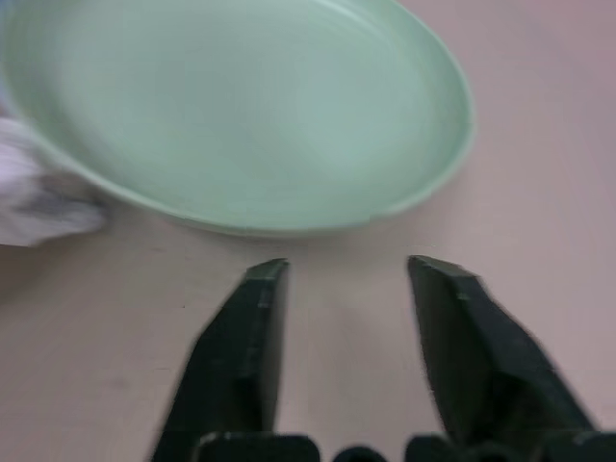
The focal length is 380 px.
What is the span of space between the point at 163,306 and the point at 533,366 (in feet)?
0.38

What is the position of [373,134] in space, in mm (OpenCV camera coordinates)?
(37, -50, 198)

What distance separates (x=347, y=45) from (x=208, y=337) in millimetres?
208

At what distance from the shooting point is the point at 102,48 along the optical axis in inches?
6.75

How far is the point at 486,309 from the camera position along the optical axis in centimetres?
7.0

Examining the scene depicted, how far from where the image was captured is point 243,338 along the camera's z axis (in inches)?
2.55

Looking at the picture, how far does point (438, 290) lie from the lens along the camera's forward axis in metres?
0.08

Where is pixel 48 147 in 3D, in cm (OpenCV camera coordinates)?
(-8.1, -2.7, 12.0)

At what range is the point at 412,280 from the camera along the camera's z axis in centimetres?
9.9

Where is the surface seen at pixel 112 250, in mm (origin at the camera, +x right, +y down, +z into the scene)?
(-70, 7, 140)

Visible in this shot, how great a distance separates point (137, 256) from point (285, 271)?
7.6 centimetres

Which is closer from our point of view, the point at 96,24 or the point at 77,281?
the point at 77,281

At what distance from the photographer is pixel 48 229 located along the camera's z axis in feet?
0.42

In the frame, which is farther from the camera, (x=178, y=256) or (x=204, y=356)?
(x=178, y=256)

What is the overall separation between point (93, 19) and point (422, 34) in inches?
6.81

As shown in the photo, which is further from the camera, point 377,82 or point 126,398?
point 377,82

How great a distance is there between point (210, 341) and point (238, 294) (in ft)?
0.04

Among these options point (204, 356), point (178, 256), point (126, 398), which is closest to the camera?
point (204, 356)

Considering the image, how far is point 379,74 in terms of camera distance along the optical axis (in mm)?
219

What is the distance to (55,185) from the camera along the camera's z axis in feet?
0.43

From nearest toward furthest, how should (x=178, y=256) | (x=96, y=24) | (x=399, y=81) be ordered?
(x=178, y=256), (x=96, y=24), (x=399, y=81)

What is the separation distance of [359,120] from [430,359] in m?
0.15

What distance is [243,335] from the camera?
0.214ft
